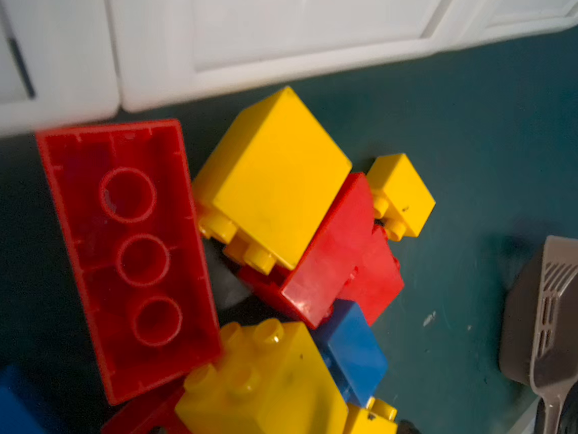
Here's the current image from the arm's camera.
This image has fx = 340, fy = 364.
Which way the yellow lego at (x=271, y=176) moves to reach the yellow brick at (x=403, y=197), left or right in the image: right.
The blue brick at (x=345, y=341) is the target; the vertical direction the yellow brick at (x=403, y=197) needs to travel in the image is down.
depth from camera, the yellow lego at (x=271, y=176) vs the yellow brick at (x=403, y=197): closer
